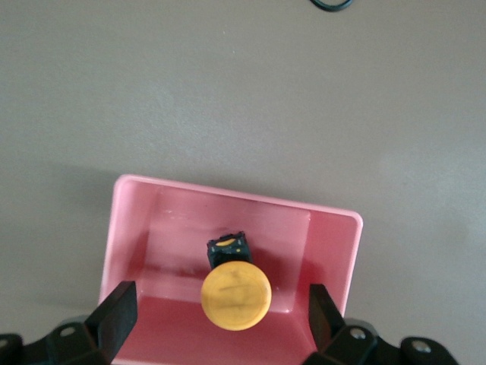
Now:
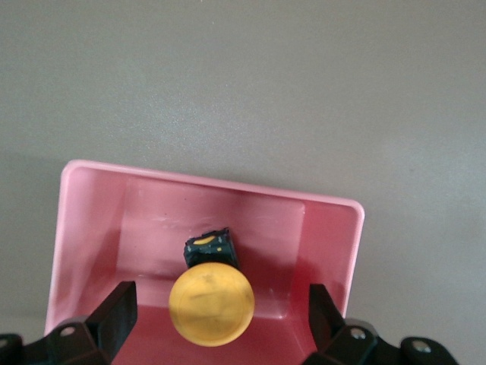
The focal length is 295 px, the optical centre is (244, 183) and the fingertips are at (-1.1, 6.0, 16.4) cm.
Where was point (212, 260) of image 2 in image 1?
[234, 259]
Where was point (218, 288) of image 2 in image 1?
[242, 282]
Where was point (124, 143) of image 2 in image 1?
[153, 155]
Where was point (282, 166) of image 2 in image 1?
[291, 179]
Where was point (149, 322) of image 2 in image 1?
[172, 312]
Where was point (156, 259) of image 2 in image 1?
[178, 257]
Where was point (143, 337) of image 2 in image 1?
[167, 325]
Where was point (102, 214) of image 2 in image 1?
[138, 218]
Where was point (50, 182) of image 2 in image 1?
[87, 188]
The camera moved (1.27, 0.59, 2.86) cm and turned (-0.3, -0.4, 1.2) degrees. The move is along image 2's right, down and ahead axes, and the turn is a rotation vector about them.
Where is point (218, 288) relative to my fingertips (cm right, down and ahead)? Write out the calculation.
Match in image 1: (242, 282)
Lens distortion: small
Corrected for the turn = (242, 282) rotated by (0.3, 0.4, -1.2) degrees = (246, 280)
Disparity in x = 246 - 218 = 28 px
Pixels from centre = 246 - 244 = 2 px
Depth = (focal length * move right - pixels from centre * move ahead) / disparity = (295 * 1.27 - 2 * 2.86) / 28 = (374.65 - 5.72) / 28 = 368.93 / 28 = 13.2 cm
Right of the camera = (x - centre x) * depth / focal length = (218 - 244) * 13.2 / 295 = -1.2 cm
Down from the camera = (y - centre y) * depth / focal length = (288 - 183) * 13.2 / 295 = 4.7 cm
Offset = (right, down, depth) - fingertips = (-1.2, 4.7, 13.2) - (-1.1, 6.0, 16.4) = (-0.1, -1.3, -3.2) cm
Between the fingers? maybe
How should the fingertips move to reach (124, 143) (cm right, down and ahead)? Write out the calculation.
Match in image 1: (153, 155)
Lens distortion: small
Corrected for the turn = (153, 155) rotated by (0.3, 0.4, -1.2) degrees = (155, 155)
Disparity in x = 155 - 124 = 31 px
Pixels from centre = 155 - 244 = -89 px
Depth = (focal length * move right - pixels from centre * move ahead) / disparity = (295 * 1.27 - (-89) * 2.86) / 31 = (374.65 - (-254.54)) / 31 = 629.19 / 31 = 20.3 cm
Right of the camera = (x - centre x) * depth / focal length = (124 - 244) * 20.3 / 295 = -8.3 cm
Down from the camera = (y - centre y) * depth / focal length = (143 - 183) * 20.3 / 295 = -2.8 cm
Offset = (right, down, depth) - fingertips = (-8.3, -2.8, 20.3) - (-1.1, 6.0, 16.4) = (-7.2, -8.8, 3.9) cm
Between the fingers? no
